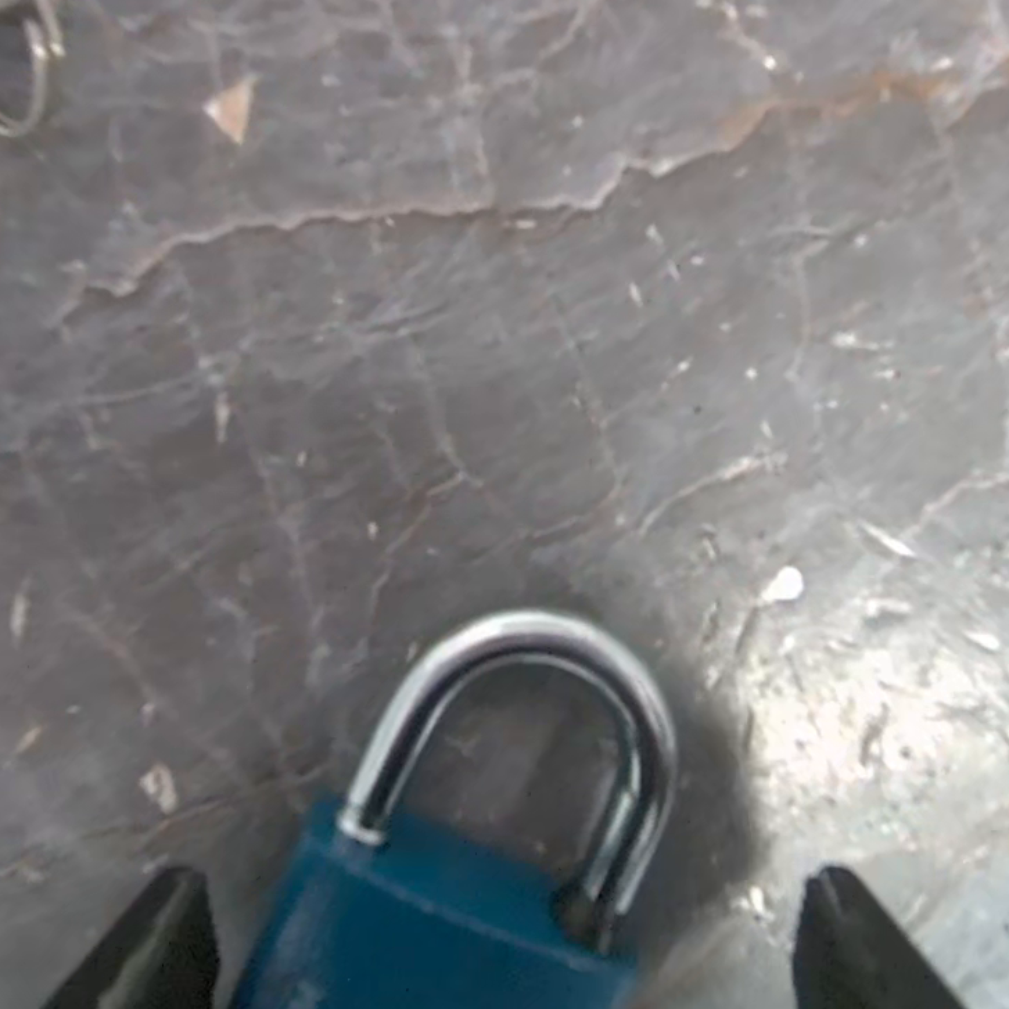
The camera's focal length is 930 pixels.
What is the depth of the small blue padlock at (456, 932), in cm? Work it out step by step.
Physical span ≈ 3.6 cm
Edges: (294, 862), (620, 1004)
Span in the image = √((620 − 294)² + (1004 − 862)²) = 356 px
Depth = focal length × physical span / span in the image = 930 × 3.6 / 356 = 9.4 cm
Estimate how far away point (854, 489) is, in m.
0.104
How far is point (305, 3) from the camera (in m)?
0.094
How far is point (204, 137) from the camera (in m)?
0.095
